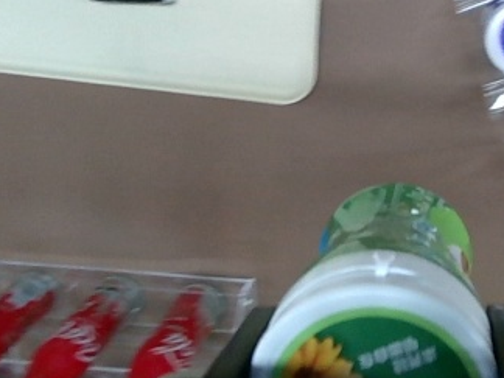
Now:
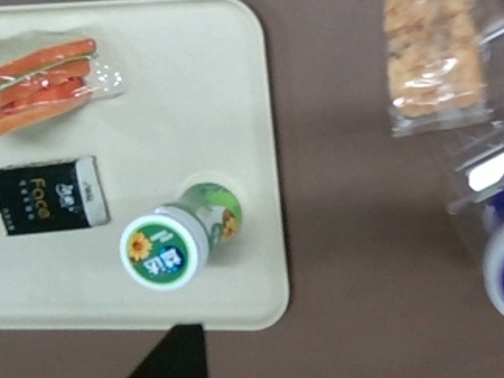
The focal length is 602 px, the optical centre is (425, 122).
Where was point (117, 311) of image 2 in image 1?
[171, 78]
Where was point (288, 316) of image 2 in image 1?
[310, 97]
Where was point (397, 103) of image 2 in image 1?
out of view
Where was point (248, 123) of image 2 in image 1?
out of view
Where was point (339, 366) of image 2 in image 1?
[344, 141]
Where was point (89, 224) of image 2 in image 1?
out of view
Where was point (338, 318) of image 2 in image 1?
[349, 103]
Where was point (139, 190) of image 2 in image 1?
out of view
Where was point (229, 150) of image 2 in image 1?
out of view
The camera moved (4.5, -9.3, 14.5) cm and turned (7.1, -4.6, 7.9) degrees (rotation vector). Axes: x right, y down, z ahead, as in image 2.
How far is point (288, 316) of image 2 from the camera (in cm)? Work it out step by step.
In image 1: (310, 97)
Lens distortion: small
Without the rotation = (310, 97) rotated by (-7.1, 4.6, -7.9) degrees = (362, 184)
Parallax in y = 184 − 316 = -132 px
Pixels from centre = 184 − 122 = 62 px
Depth = (focal length × move down − pixels from centre × move ahead) ÷ parallax = (602 × (-9.3) − 62 × 14.5) ÷ (-132) = (-5598.6 − 899) ÷ (-132) = -6497.6 ÷ (-132) = 49.2 cm
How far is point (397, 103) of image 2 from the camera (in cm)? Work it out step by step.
In image 1: out of view, so can't triangulate
Estimated depth ≈ 39.6 cm
